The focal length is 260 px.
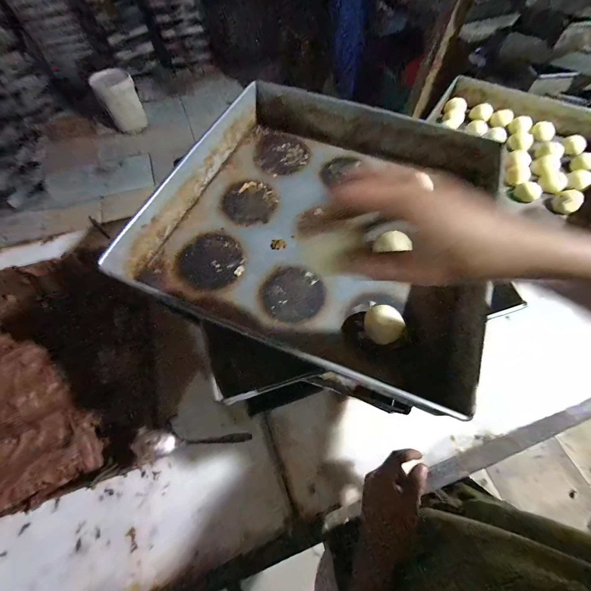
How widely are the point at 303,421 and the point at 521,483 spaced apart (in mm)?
1500

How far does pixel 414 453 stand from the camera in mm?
363

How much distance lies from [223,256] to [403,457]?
374 millimetres

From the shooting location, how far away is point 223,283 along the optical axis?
34.2 cm

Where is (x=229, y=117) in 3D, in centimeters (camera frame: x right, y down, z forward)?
(-10.5, -28.4, 41.5)

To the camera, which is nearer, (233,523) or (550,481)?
(233,523)

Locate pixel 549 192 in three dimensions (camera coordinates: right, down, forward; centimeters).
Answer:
(56.4, -22.8, 57.6)

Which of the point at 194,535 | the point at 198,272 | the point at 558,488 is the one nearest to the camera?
the point at 198,272

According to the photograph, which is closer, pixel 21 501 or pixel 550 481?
pixel 21 501

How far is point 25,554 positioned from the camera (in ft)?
1.28

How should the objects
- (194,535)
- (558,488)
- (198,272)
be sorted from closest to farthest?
(198,272) → (194,535) → (558,488)

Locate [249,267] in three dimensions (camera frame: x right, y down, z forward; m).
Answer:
(-0.062, -0.039, 0.355)

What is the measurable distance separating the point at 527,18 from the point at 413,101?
2.000 feet

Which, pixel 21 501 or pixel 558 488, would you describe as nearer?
pixel 21 501

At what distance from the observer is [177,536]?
1.290ft

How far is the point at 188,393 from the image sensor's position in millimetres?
466

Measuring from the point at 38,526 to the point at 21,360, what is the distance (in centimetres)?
26.7

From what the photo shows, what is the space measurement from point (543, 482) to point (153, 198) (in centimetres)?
194.8

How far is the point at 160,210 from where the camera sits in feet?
1.13

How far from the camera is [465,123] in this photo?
691 mm

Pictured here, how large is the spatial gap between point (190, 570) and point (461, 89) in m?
1.21

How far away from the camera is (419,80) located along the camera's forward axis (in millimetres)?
1542

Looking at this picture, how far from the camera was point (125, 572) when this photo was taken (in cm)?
37.5
